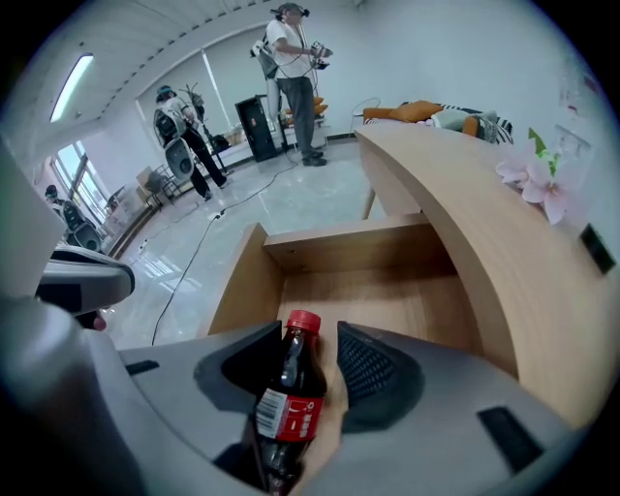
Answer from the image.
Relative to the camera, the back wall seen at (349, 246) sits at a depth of 139 mm.
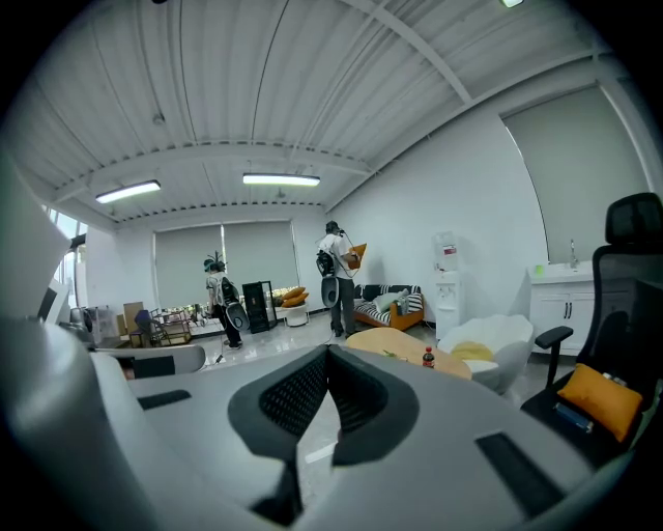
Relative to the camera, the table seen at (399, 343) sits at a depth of 1048 mm.
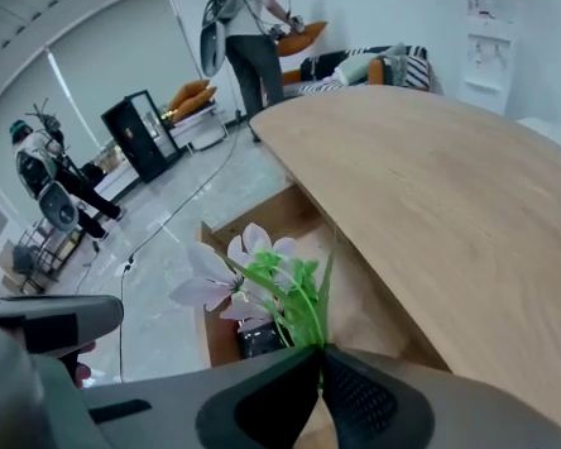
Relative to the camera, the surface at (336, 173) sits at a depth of 195 mm.
